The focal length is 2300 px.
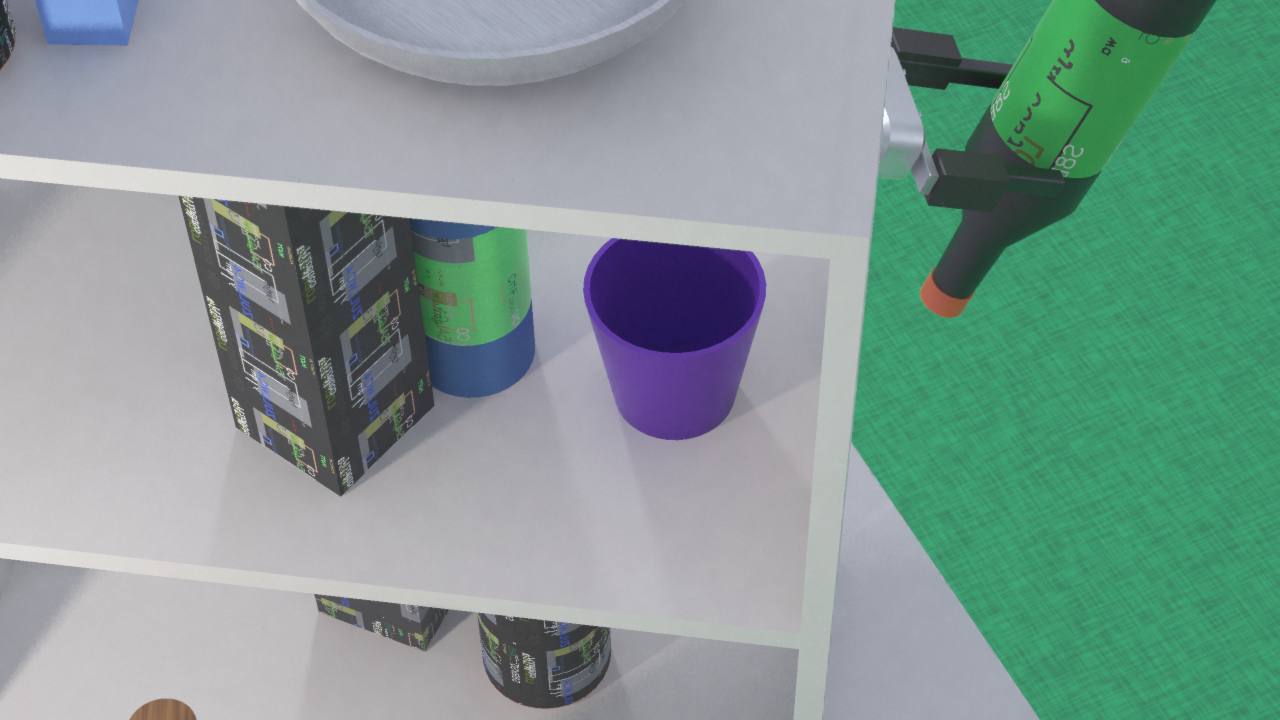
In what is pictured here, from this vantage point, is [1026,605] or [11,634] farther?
[1026,605]

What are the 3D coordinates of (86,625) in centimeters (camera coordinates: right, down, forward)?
(-32.4, 15.5, 134.5)

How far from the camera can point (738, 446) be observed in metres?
1.09

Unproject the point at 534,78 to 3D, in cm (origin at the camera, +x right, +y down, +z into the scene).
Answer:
(-3.8, -10.1, 82.6)

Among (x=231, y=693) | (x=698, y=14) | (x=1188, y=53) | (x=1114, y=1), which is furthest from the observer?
(x=1188, y=53)

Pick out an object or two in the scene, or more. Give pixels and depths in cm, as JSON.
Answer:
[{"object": "bottle", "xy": [1062, 121], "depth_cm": 129.0}]

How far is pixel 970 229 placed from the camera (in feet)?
4.55

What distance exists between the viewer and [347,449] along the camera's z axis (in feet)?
3.46

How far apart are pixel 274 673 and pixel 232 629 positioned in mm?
41

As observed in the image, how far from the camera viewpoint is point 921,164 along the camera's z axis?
4.189ft

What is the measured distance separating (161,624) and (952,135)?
163.6cm

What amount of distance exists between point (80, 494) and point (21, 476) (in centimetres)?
3.1

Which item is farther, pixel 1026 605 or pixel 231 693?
pixel 1026 605

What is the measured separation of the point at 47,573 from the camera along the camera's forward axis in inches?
53.87

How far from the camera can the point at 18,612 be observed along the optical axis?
1351 millimetres

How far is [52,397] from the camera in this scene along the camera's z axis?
3.651 feet

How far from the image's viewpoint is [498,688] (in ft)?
4.29

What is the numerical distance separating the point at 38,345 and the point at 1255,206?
6.168 ft
